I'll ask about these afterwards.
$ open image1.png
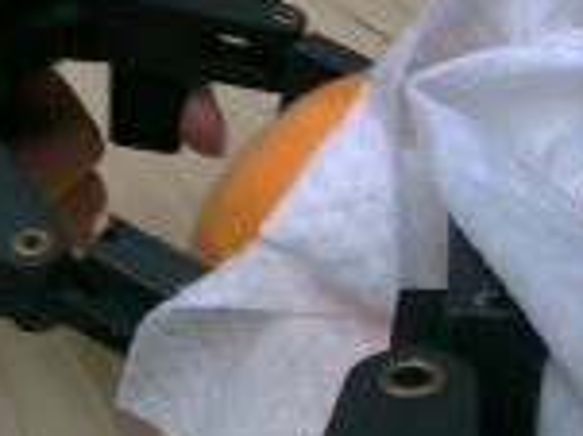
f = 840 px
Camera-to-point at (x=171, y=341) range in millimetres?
127mm

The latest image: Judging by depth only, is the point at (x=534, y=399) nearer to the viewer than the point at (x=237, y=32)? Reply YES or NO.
YES

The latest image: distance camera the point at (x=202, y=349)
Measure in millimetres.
127mm

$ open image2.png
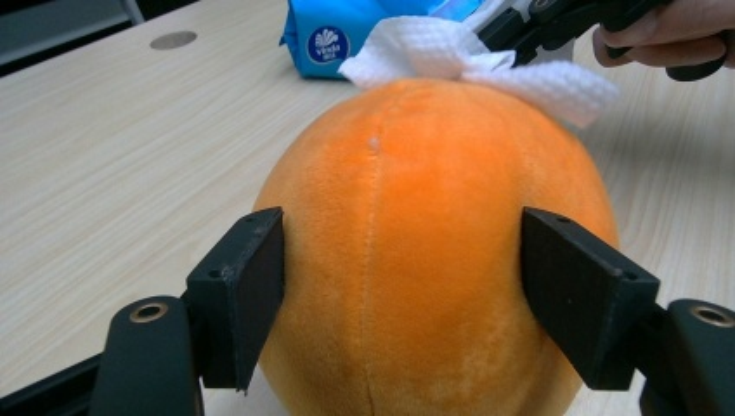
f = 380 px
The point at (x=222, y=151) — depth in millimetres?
261mm

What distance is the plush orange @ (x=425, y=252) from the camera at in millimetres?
79mm

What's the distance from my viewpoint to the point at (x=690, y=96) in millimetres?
273mm

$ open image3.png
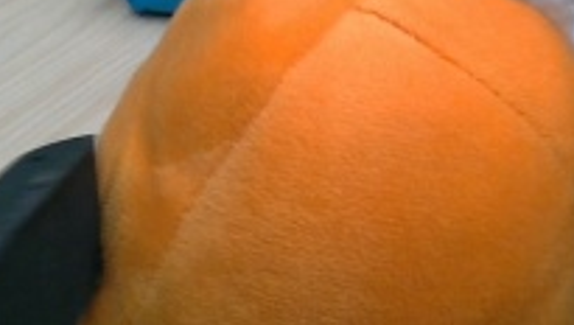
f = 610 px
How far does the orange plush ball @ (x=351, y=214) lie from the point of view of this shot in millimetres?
76mm

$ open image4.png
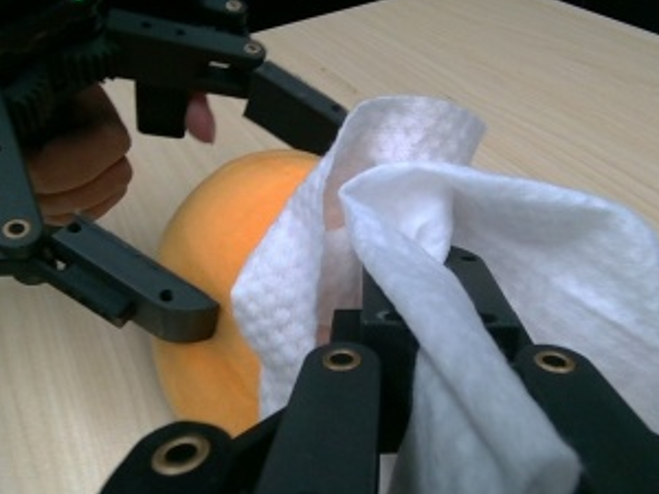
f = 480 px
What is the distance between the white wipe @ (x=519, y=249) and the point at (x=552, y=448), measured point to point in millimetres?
64mm

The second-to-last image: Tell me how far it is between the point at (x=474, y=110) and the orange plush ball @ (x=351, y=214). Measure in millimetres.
27mm

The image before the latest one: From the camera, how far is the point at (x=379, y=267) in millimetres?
76mm

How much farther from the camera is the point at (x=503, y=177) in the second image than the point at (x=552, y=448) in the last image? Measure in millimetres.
40mm

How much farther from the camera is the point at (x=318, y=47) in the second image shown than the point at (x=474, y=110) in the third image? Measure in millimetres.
208mm

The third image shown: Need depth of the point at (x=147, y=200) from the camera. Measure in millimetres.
84mm

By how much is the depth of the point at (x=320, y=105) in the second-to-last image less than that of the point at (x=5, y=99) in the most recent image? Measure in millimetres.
54mm

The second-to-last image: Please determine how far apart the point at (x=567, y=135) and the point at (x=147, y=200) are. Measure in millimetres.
60mm

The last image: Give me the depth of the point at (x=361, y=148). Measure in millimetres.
118mm

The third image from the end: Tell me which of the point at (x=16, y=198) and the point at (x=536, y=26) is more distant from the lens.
The point at (x=16, y=198)

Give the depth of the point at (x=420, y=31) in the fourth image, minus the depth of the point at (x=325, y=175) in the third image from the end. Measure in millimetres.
397mm

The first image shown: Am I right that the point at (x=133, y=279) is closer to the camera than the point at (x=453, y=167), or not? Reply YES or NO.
NO

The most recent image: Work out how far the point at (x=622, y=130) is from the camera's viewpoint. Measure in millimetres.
335mm

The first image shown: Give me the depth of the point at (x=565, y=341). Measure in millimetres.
69mm

